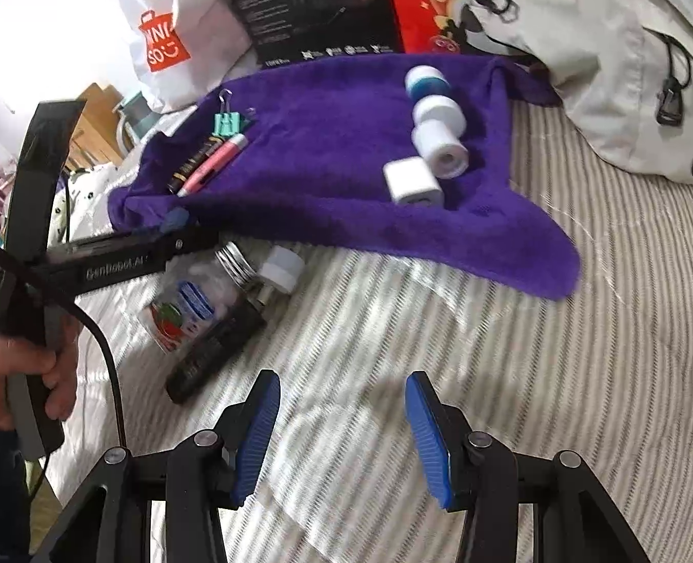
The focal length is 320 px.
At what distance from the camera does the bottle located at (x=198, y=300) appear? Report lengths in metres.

0.179 metres.

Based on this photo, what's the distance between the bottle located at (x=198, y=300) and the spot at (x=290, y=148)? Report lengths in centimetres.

15.6 centimetres.

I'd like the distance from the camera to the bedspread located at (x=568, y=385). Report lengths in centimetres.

12.2 centimetres.

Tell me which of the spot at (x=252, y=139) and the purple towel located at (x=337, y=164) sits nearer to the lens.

The purple towel located at (x=337, y=164).

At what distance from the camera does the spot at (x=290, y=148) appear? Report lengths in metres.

0.258 metres.

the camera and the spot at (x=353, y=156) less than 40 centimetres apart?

Yes.

